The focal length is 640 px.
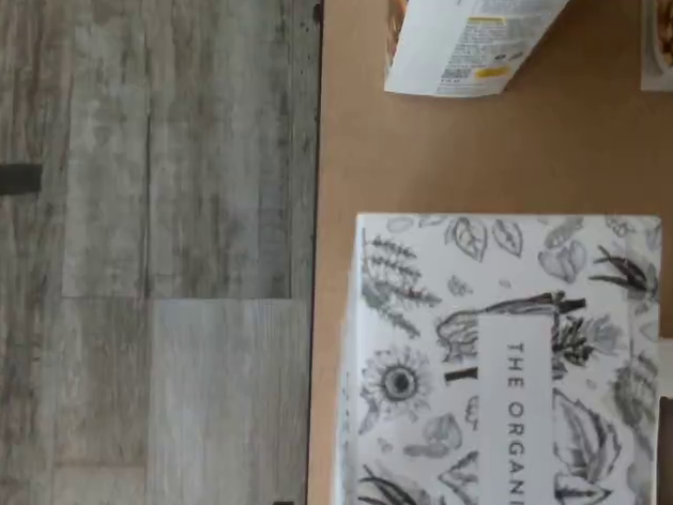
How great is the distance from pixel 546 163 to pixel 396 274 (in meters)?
0.214

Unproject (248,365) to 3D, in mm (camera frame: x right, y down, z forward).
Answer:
(-52, 67, 382)

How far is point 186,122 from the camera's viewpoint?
0.397m

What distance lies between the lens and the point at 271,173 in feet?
1.293

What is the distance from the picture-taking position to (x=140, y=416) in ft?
1.240

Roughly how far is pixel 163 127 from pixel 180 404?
0.545ft

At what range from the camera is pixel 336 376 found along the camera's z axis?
1.003 ft

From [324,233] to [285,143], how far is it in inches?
3.96

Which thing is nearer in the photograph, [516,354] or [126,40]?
[516,354]

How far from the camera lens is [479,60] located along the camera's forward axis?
273mm

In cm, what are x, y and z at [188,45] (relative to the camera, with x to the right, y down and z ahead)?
(-9.0, -12.7, 40.2)

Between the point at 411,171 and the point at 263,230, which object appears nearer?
the point at 411,171

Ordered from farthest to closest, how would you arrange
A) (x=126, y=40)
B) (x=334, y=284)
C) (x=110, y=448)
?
(x=126, y=40), (x=110, y=448), (x=334, y=284)

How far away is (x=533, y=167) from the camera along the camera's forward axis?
319mm

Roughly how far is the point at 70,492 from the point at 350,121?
0.263 meters

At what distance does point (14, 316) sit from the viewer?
1.261ft

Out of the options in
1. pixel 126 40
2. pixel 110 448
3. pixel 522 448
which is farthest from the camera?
pixel 126 40

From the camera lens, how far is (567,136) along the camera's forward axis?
32.1 centimetres

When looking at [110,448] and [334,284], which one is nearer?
[334,284]

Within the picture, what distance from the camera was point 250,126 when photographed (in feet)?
1.303

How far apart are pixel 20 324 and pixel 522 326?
33.9 cm

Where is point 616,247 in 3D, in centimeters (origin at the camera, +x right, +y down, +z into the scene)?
(5.7, -0.1, 13.1)
